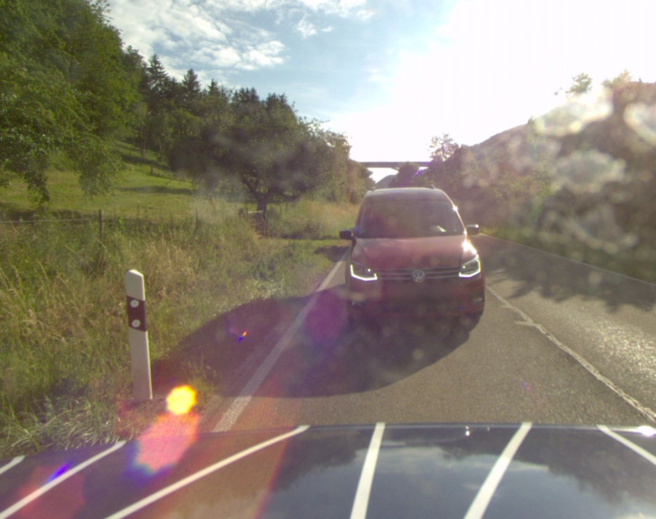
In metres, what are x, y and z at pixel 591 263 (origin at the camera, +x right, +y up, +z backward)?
(6.43, -0.13, -9.84)

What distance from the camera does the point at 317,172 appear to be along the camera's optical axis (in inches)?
978

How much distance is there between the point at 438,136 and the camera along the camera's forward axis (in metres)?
67.5

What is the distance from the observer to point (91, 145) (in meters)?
11.1

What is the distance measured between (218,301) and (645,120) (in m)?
15.9

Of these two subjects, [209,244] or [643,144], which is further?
[643,144]

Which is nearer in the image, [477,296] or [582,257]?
[477,296]

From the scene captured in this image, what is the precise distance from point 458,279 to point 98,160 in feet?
31.4

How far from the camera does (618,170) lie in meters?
16.3

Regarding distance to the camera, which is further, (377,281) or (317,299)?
(317,299)

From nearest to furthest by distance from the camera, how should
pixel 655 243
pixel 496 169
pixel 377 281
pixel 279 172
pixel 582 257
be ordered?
pixel 377 281 < pixel 582 257 < pixel 655 243 < pixel 279 172 < pixel 496 169

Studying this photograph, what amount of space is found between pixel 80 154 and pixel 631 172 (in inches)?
700

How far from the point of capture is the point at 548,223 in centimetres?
2183

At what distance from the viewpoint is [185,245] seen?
35.2 ft

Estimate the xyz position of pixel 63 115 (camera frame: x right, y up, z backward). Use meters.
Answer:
(-5.88, 3.31, -10.33)

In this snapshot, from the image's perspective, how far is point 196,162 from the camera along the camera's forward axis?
21114 millimetres

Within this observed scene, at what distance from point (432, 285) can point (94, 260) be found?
5573 millimetres

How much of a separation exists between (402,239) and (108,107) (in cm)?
5133

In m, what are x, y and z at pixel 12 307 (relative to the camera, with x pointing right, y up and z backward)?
(-3.65, -0.52, -5.75)

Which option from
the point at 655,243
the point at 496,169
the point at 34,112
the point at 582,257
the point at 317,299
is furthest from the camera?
the point at 496,169

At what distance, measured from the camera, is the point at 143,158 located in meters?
57.6

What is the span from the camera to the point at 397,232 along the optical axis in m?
7.72

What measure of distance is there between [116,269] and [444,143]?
67190 mm
